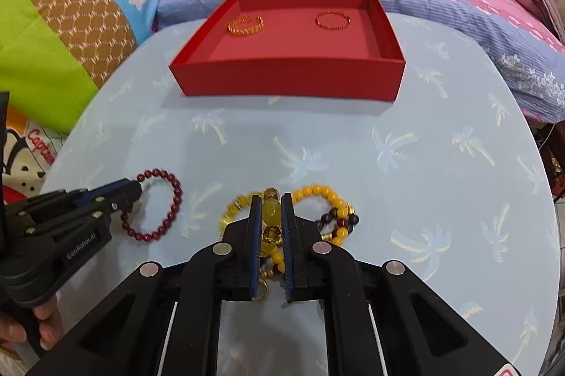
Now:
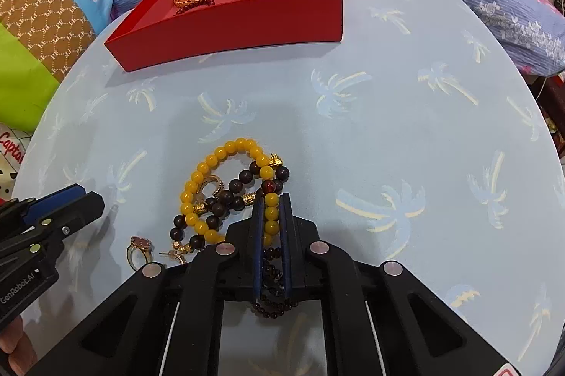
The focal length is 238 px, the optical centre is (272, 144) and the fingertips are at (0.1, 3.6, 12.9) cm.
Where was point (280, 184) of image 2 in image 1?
[351, 227]
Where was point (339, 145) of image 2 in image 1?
[394, 195]
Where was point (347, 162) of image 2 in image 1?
[399, 209]
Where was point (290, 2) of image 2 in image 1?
[358, 67]
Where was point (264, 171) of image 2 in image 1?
[341, 215]
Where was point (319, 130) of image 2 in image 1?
[379, 182]
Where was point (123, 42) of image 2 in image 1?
[189, 68]
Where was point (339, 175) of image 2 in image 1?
[393, 219]
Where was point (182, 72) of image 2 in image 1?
[250, 110]
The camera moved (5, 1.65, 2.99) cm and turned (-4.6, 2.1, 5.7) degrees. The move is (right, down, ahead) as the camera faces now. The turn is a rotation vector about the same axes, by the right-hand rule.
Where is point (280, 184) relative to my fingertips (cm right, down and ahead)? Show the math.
Match in image 1: (351, 227)
Lens distortion: too large to triangulate
Estimated depth ≈ 13.0 cm
Right of the camera = (x - centre x) · depth / focal length = (280 - 272) · 13.0 / 238 = 0.4 cm
Down from the camera = (y - centre y) · depth / focal length = (184 - 144) · 13.0 / 238 = 2.2 cm
From the fingertips = (right, down, depth) - fingertips = (0.4, 2.2, 13.0) - (0.1, 3.6, 12.9) = (0.3, -1.4, 0.1) cm
Between the fingers? maybe
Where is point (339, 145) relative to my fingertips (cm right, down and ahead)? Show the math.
Match in image 1: (394, 195)
Lens distortion: too large to triangulate
Estimated depth ≈ 13.8 cm
Right of the camera = (x - centre x) · depth / focal length = (339 - 272) · 13.8 / 238 = 3.9 cm
Down from the camera = (y - centre y) · depth / focal length = (145 - 144) · 13.8 / 238 = 0.1 cm
From the fingertips = (right, down, depth) - fingertips = (3.9, 0.1, 13.8) - (0.1, 3.6, 12.9) = (3.8, -3.5, 0.9) cm
Between the fingers? no
